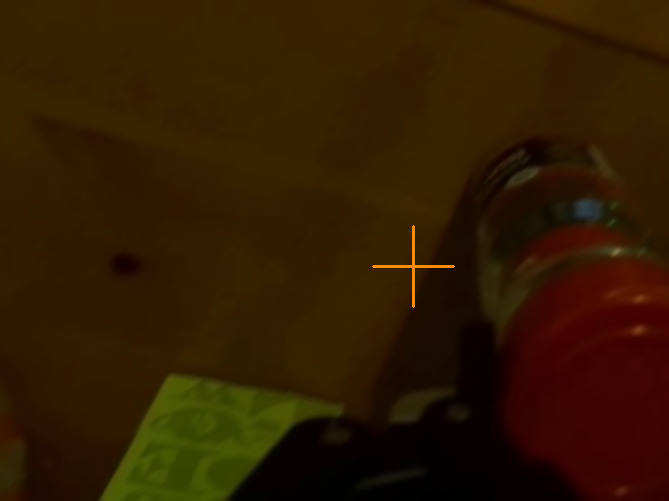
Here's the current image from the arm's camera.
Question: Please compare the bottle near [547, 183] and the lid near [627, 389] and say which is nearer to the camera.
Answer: the lid

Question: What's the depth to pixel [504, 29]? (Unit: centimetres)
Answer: 25.7cm

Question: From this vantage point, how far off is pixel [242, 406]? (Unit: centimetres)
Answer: 29.7cm

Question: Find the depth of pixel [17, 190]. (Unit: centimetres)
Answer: 29.5cm

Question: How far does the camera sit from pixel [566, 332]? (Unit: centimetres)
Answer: 14.1cm

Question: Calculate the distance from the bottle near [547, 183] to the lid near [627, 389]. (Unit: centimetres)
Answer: 8.7cm

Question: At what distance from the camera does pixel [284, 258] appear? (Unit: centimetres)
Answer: 29.5cm

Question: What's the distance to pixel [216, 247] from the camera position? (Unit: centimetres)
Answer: 29.6cm

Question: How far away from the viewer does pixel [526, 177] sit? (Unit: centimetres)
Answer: 23.0cm

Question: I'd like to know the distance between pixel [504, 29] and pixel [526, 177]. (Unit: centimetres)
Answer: 5.8cm

